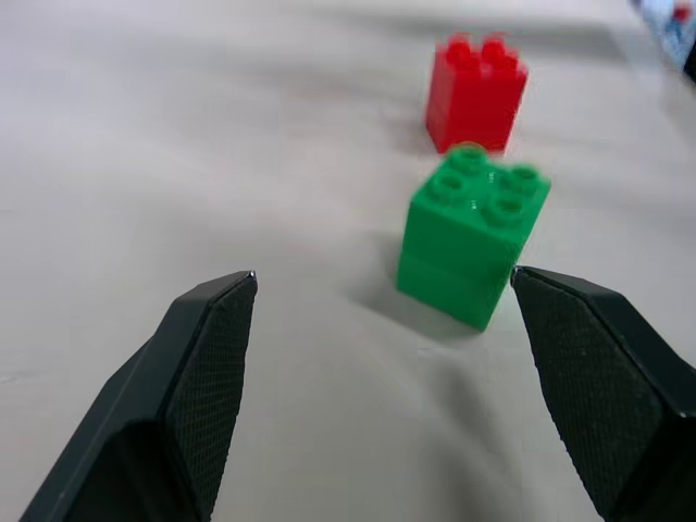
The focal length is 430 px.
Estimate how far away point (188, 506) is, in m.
0.06
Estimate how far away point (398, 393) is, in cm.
11.3
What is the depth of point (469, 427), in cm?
10.6
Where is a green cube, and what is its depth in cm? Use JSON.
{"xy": [472, 214], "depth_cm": 11.0}
